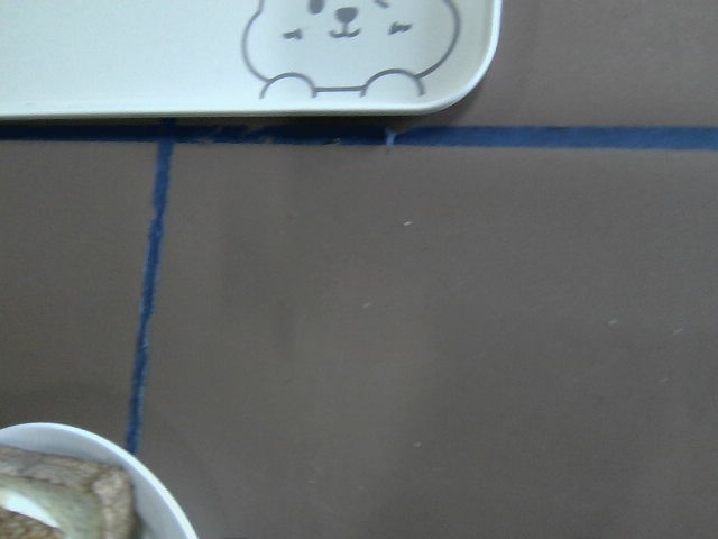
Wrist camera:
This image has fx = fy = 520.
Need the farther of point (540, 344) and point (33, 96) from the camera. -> point (33, 96)
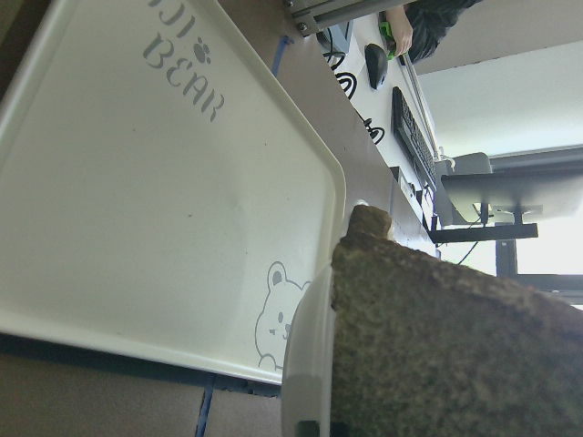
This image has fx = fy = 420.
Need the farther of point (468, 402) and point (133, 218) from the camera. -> point (133, 218)
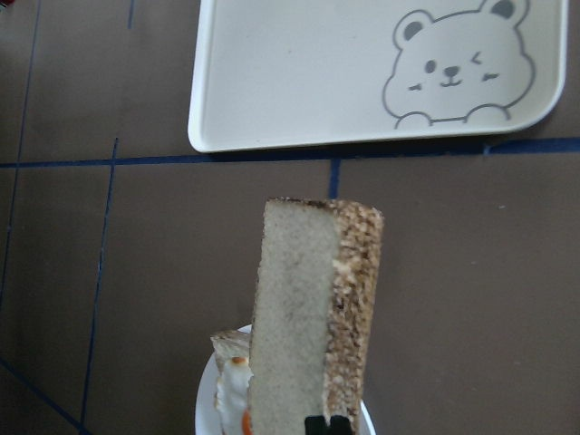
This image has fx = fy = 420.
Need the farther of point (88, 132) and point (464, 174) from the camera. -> point (88, 132)
